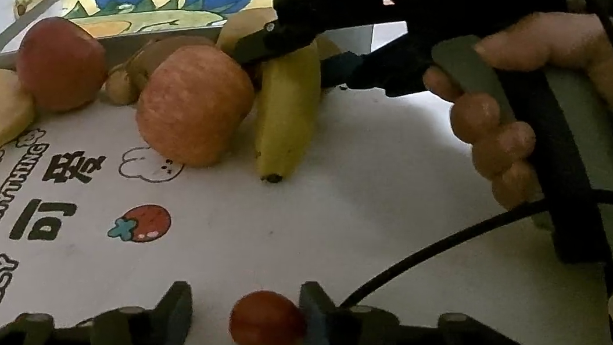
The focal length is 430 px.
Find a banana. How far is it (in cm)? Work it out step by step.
Pixel: (291, 84)
Endpoints: (257, 109), (316, 113)
Apparent size = sqrt((316 - 257)^2 + (113 - 109)^2) = 59 px
Actual size ≈ 3.3 cm
Distance from the camera = focal length * actual size / apparent size = 430 * 3.3 / 59 = 24.1 cm
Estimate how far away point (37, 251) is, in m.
0.19
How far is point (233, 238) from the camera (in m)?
0.20
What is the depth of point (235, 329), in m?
0.15
